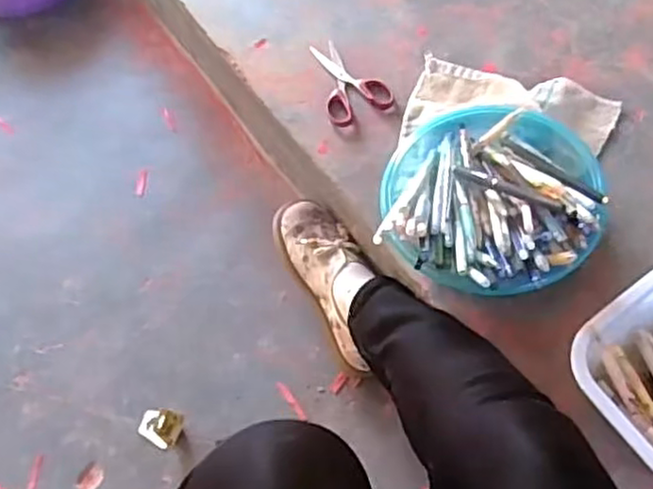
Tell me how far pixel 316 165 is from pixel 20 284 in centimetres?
48.9

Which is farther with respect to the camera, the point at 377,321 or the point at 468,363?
the point at 377,321

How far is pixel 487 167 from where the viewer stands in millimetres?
724

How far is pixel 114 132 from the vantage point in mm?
1191

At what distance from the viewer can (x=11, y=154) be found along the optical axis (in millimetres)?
1174

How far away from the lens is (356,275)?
0.836 m

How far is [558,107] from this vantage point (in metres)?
0.801

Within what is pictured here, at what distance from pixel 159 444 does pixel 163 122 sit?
1.796 feet

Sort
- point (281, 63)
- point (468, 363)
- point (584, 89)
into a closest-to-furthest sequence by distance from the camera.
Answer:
1. point (468, 363)
2. point (584, 89)
3. point (281, 63)

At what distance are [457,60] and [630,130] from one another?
237mm

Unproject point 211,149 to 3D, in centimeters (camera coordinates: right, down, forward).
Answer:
(-18.3, -15.5, 112.8)

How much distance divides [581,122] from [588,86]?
0.068 m

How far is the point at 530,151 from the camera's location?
71.6 cm

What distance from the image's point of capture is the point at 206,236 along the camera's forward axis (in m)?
1.040

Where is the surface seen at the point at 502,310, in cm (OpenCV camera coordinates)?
(18.7, 7.0, 71.4)

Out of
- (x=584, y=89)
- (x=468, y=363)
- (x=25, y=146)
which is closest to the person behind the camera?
(x=468, y=363)

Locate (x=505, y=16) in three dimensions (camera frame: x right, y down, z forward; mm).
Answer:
(245, -313, 911)

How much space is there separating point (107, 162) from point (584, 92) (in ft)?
2.526

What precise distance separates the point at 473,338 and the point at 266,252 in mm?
417

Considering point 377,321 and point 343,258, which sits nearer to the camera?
point 377,321

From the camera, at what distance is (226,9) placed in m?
0.994

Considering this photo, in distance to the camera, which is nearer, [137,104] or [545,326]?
[545,326]

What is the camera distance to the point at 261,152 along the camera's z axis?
1076 millimetres
